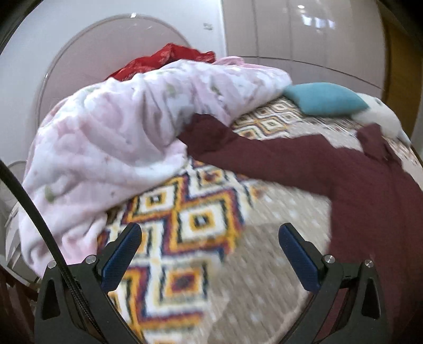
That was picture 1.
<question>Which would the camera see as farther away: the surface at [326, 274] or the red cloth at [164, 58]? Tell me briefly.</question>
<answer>I'd go with the red cloth at [164, 58].</answer>
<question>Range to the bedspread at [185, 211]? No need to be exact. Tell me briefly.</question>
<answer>Depth: 315 millimetres.</answer>
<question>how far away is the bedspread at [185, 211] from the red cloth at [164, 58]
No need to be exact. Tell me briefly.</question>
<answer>942 millimetres or so.</answer>
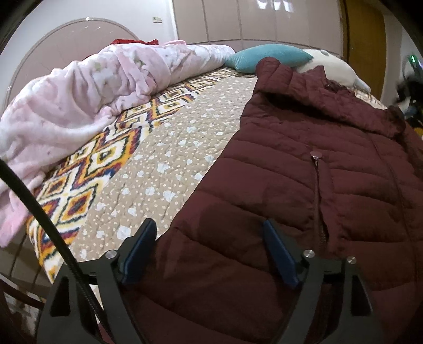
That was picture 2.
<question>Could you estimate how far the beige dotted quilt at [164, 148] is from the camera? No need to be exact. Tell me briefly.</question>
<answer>It's 237 millimetres away.</answer>
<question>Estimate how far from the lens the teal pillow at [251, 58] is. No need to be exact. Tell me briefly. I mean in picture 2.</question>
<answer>Depth: 604 millimetres.</answer>
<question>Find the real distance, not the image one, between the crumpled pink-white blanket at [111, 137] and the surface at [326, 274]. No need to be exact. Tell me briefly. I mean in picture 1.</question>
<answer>They're about 356 millimetres apart.</answer>
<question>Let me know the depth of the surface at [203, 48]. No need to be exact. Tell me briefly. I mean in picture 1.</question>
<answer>Depth: 1348 millimetres.</answer>
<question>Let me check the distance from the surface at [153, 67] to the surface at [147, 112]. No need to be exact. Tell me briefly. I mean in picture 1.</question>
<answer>That's roughly 638 millimetres.</answer>
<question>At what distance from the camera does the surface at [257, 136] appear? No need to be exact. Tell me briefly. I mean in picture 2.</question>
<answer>The surface at [257, 136] sits about 188 millimetres away.</answer>
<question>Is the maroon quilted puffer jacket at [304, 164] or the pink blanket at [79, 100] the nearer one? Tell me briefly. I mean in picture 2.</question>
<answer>That's the maroon quilted puffer jacket.</answer>
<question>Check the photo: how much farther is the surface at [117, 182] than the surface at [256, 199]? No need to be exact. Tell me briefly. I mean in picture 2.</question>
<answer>The surface at [117, 182] is 75 millimetres farther back.</answer>
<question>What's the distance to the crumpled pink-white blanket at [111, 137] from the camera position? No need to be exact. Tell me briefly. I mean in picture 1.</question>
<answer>274 millimetres from the camera.</answer>
